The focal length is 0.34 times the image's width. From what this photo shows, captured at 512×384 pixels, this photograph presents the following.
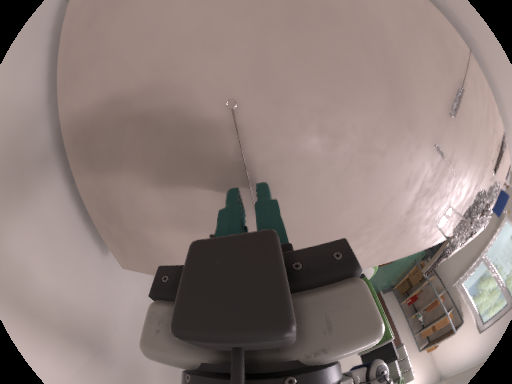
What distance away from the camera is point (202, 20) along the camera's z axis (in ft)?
0.30

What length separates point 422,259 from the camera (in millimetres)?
2045

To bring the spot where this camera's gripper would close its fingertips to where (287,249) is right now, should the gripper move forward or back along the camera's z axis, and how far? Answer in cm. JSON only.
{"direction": "back", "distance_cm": 7.6}

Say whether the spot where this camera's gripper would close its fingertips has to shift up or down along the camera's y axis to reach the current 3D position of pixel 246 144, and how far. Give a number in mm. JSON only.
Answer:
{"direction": "up", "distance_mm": 51}

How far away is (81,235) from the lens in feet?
0.68

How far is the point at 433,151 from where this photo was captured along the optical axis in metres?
0.17

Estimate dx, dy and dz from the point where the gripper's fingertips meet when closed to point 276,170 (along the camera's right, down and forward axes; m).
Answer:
(0.026, -0.028, 0.018)

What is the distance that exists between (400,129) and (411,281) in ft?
12.29

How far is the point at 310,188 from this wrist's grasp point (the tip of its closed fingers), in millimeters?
75

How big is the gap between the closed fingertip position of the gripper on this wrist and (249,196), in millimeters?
32

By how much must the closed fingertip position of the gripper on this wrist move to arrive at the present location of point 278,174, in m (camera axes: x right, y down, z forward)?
(0.029, -0.024, 0.020)

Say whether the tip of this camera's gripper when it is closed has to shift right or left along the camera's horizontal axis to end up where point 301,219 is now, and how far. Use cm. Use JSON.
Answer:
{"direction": "right", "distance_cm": 6.3}

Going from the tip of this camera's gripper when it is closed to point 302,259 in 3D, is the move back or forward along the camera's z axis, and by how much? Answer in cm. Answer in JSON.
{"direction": "back", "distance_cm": 9.2}

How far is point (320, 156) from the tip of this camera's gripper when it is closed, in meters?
0.09

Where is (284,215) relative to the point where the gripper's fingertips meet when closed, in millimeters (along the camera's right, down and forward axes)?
(40, 23, 50)

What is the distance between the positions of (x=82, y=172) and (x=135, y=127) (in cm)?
12.9

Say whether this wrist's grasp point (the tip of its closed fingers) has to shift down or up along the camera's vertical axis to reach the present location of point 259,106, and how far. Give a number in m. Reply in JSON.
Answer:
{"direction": "up", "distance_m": 0.082}

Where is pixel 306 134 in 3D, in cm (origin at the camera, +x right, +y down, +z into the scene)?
(4.9, -5.6, 15.7)

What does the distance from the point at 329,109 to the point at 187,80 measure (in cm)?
13.5

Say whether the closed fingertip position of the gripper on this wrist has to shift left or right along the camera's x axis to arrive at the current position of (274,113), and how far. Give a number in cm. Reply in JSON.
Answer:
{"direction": "right", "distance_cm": 2.2}
